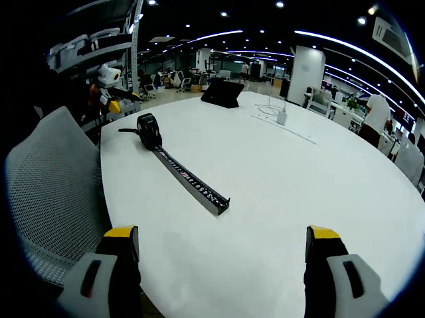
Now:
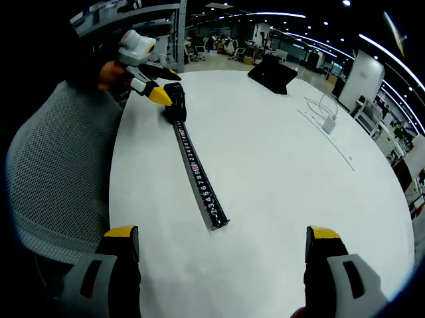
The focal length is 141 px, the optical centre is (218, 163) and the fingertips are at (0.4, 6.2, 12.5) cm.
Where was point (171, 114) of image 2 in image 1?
[149, 140]
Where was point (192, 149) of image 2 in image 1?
[176, 163]
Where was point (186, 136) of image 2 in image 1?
[167, 155]
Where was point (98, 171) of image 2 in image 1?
[89, 199]
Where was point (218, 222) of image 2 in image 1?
[221, 205]
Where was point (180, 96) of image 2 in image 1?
[155, 123]
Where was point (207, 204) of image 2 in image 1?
[206, 195]
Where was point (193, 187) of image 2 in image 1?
[188, 188]
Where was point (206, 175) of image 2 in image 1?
[196, 177]
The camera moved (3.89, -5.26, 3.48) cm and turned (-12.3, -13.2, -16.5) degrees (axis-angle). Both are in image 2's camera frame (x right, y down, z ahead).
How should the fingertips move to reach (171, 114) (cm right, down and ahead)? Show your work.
Match in image 1: (149, 140)
Lens distortion: too large to triangulate
Depth by eye: about 29.3 cm
Right of the camera: about -10.5 cm
Down from the camera: about -11.1 cm
Offset = (right, down, depth) - fingertips = (-10.5, -11.1, 29.3) - (0.4, 6.2, 12.5) = (-10.9, -17.3, 16.8) cm
Between the fingers? no
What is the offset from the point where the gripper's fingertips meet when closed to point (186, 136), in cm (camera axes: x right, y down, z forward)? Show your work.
Match in image 1: (167, 155)
Lens distortion: too large to triangulate
Depth by eye: about 27.6 cm
Right of the camera: about -6.4 cm
Down from the camera: about -5.5 cm
Offset = (right, down, depth) - fingertips = (-6.4, -5.5, 27.6) - (0.4, 6.2, 12.5) = (-6.8, -11.7, 15.1) cm
Between the fingers? no
